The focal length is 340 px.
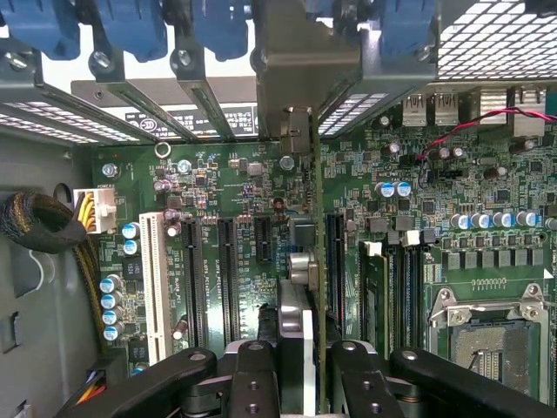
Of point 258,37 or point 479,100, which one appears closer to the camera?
point 258,37

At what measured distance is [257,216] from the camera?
19.4 cm

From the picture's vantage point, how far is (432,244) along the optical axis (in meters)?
0.20

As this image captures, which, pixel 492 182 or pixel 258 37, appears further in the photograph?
pixel 492 182

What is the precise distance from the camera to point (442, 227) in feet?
0.67

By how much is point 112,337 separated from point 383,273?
15.3 centimetres

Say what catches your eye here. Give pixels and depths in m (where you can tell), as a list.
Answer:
- open CPU socket (492,340): 0.207 m
- green motherboard (226,183): 0.195 m
- gpu (300,269)

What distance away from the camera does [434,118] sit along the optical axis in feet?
0.60

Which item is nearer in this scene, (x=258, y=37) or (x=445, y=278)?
(x=258, y=37)

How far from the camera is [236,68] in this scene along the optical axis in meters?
0.09

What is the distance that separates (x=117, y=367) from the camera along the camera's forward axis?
0.19 metres

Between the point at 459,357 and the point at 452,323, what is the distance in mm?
23

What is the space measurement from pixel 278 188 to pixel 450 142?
0.10 meters

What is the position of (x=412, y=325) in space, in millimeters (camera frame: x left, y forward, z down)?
(-81, 205, 67)

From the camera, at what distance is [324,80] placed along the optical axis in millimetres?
99

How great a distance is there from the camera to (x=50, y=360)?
0.524 ft

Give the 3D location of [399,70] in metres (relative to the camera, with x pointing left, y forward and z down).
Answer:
(-0.031, 0.088, -0.037)

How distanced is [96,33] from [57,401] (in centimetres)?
17.0
